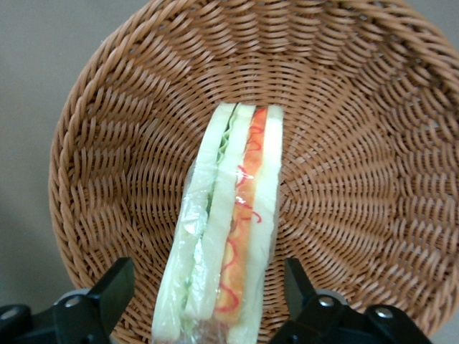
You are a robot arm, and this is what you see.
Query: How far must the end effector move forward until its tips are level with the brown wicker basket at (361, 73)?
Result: Around 5.9cm forward.
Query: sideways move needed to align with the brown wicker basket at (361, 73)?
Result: 10.8cm to the right, more or less.
